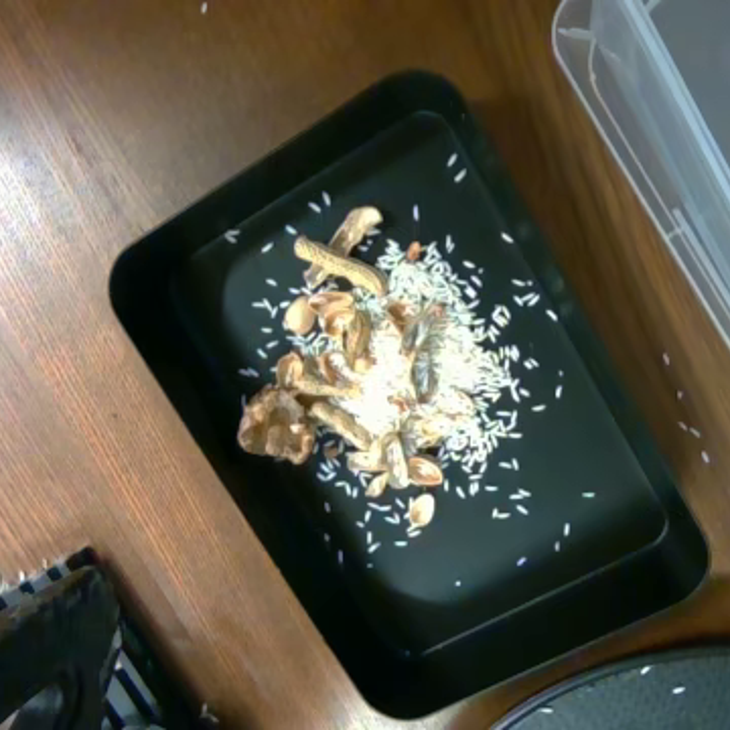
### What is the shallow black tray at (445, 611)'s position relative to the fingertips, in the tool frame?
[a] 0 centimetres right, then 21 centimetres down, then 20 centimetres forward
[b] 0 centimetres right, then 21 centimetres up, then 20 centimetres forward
a

